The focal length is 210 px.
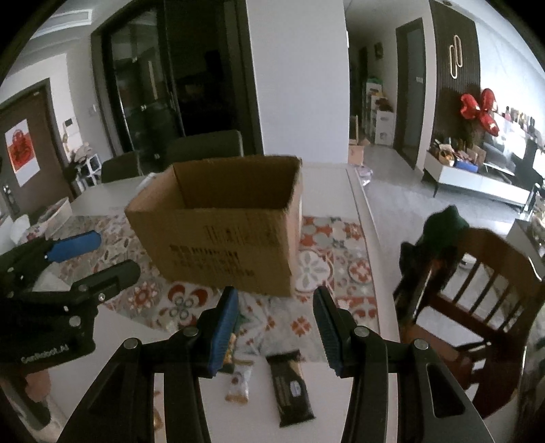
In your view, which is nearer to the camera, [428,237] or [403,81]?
[428,237]

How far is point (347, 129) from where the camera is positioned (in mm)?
1209

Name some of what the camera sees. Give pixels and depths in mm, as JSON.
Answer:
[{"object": "small pale packet", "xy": [238, 385], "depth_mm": 192}, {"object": "dark bar", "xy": [290, 388], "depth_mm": 187}]

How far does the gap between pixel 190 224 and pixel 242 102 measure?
4.708 feet

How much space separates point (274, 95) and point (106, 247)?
1.238m

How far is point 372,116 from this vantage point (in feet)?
9.269

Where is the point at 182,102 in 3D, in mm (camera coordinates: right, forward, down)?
(-750, 1322, -1060)

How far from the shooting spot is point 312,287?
0.993 ft

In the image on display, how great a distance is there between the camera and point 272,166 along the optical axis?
0.311 meters

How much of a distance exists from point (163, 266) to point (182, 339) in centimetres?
27.5

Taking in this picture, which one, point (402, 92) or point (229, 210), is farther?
point (402, 92)

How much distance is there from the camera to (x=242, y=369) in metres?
0.211

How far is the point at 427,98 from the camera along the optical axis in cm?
151.1

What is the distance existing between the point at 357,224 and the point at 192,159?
2.203ft

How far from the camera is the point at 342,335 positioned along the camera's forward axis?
0.073 metres

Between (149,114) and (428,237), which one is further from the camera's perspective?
(149,114)

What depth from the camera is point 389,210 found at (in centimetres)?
162.4

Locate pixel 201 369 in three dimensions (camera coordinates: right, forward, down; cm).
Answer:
(-2.7, 6.2, 4.9)
